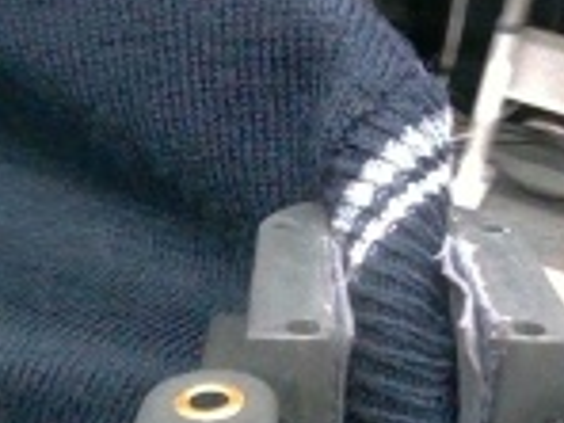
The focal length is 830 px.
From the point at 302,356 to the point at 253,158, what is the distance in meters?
0.081

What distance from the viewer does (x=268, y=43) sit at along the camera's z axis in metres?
0.148

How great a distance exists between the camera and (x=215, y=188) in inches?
6.43

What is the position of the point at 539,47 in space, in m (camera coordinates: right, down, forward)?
(0.495, -0.314, 1.589)

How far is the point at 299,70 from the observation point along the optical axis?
0.145m

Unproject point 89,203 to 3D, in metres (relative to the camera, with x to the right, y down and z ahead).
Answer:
(-0.041, -0.001, 0.177)

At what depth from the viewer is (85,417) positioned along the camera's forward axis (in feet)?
0.526

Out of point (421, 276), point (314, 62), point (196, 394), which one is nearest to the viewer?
point (196, 394)

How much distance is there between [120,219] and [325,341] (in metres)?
0.104

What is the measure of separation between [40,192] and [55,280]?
0.020 metres

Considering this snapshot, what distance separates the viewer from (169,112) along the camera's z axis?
16.1 centimetres

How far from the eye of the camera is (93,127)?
0.552 feet

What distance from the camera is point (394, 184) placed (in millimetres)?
110

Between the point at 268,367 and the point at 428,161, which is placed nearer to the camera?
the point at 268,367

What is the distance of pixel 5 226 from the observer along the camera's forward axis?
179 millimetres

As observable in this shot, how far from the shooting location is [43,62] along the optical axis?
166mm

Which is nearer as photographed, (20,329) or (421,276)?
(421,276)

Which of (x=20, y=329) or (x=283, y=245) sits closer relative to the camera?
(x=283, y=245)

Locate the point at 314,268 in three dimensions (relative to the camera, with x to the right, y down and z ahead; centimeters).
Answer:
(0.4, 0.7, 9.4)

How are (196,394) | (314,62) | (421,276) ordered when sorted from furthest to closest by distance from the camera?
(314,62) → (421,276) → (196,394)

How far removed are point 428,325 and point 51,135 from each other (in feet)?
0.347

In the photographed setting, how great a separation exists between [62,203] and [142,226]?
0.062 feet

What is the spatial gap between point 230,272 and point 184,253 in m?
0.011
